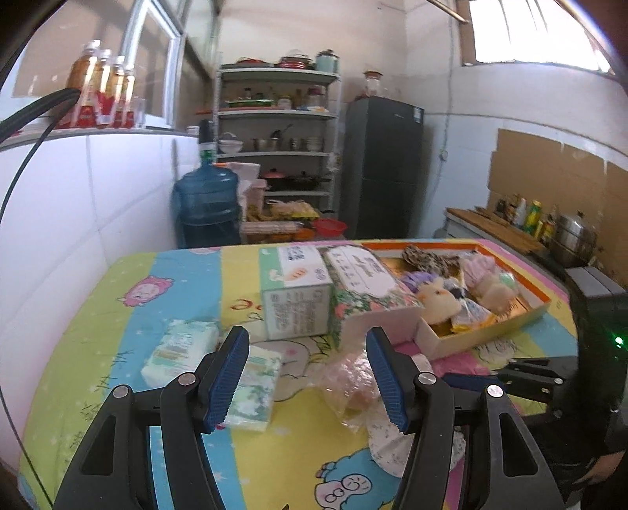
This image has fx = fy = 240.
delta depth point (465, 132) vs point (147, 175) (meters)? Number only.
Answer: 0.87
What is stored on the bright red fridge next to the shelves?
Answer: The fridge is dark grey rather than red, and a jar stands on top of it.
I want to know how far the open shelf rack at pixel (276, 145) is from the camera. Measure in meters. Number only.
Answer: 1.85
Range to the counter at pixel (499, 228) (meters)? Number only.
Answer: 0.99
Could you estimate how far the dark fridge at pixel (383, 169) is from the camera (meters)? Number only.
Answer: 1.83
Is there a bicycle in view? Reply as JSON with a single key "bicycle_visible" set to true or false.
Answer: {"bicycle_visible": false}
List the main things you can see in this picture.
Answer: Robot grippers, colourful tablecloth, boxes, soft packs, shelves, fridge, water jug, bottles, pot
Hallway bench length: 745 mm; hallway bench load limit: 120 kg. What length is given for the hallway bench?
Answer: 745 mm
